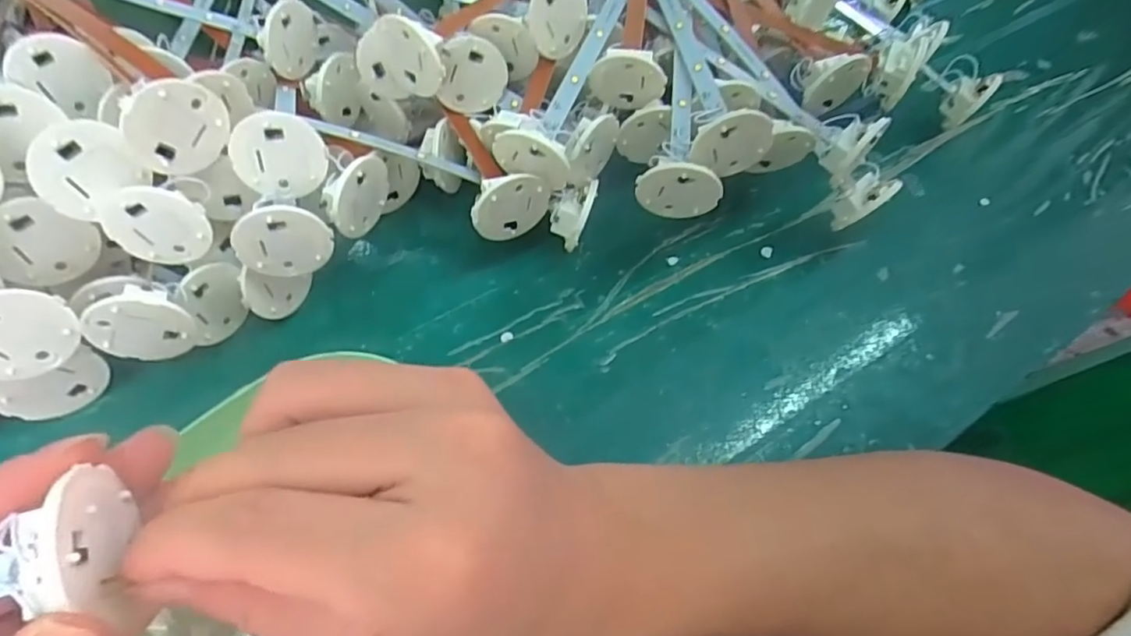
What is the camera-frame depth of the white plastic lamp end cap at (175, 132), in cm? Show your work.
Edges: (119, 126), (231, 126)
Physical size parallel to the image plane ≈ 4.5 cm
Size in the image = 231 - 119 = 112 px
Focal length ≈ 600 px
Depth = focal length · physical size / size in the image = 600 · 4.5 / 112 = 24.1 cm
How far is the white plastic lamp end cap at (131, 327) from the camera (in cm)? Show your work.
Edges: (79, 318), (197, 334)
Physical size parallel to the image plane ≈ 4.9 cm
Size in the image = √((197 - 79)² + (334 - 318)²) = 119 px
Depth = focal length · physical size / size in the image = 600 · 4.9 / 119 = 24.7 cm
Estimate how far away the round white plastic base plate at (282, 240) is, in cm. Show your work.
Edges: (229, 240), (334, 240)
Physical size parallel to the image plane ≈ 4.5 cm
Size in the image = 334 - 229 = 105 px
Depth = focal length · physical size / size in the image = 600 · 4.5 / 105 = 25.7 cm
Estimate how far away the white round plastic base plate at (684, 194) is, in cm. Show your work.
Edges: (634, 190), (723, 190)
Physical size parallel to the image plane ≈ 4.1 cm
Size in the image = 723 - 634 = 89 px
Depth = focal length · physical size / size in the image = 600 · 4.1 / 89 = 27.6 cm
